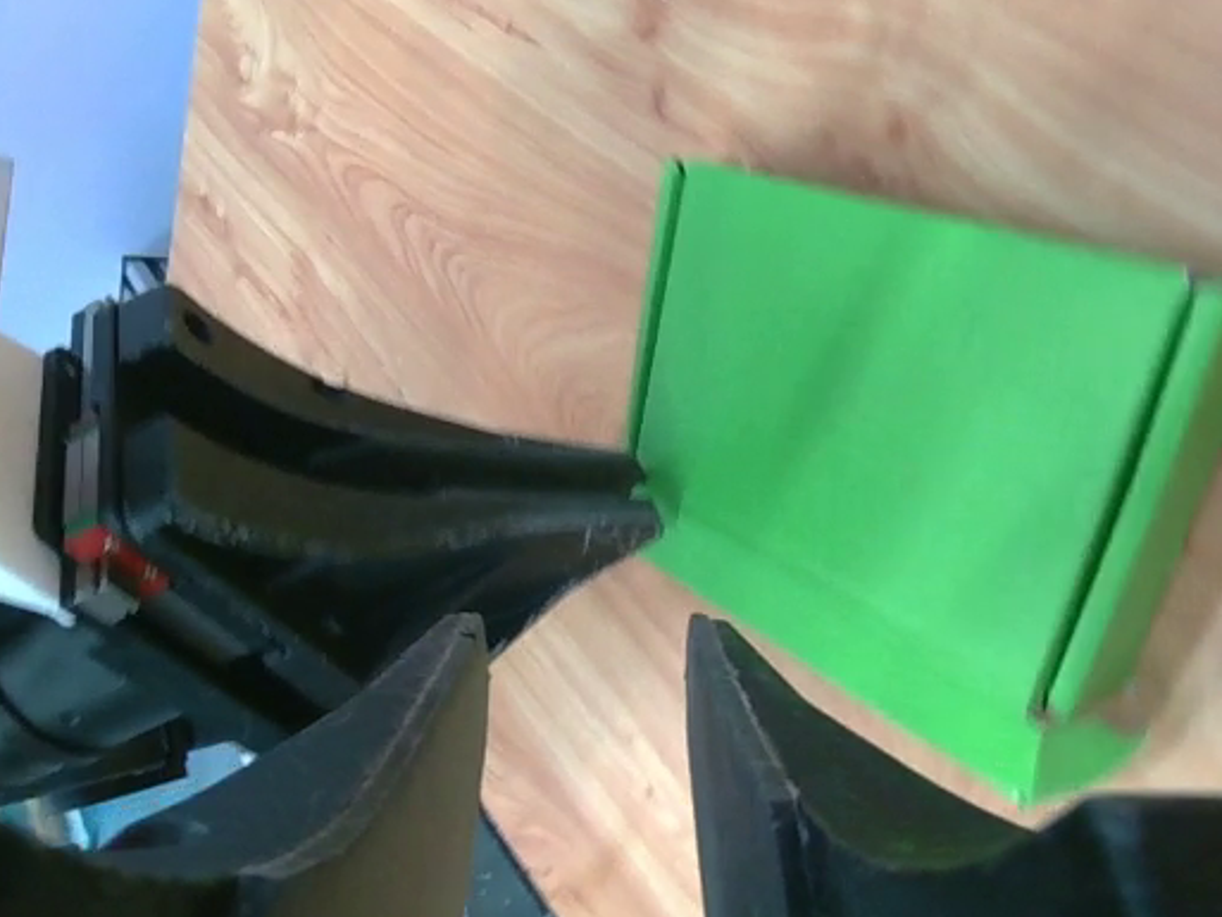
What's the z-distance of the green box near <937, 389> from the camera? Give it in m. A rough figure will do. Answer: About 0.20 meters
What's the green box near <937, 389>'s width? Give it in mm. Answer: About 128 millimeters
